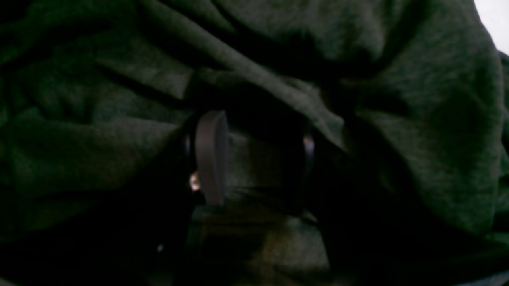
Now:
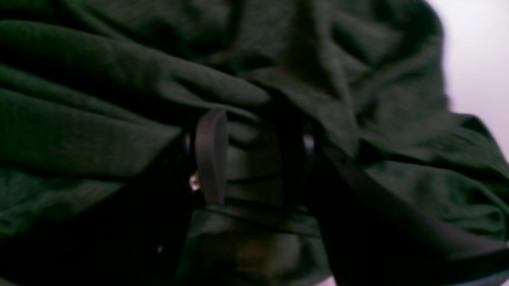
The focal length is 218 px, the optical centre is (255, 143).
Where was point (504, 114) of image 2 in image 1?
out of view
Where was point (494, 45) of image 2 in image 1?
out of view
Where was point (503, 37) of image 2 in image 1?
out of view
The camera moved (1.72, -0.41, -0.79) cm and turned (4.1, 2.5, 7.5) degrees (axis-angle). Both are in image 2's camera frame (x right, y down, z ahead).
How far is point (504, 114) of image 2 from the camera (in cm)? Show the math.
In image 1: out of view, so can't triangulate
Estimated depth ~ 15.2 cm
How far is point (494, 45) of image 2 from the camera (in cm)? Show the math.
In image 1: out of view, so can't triangulate
Estimated depth ~ 14.8 cm
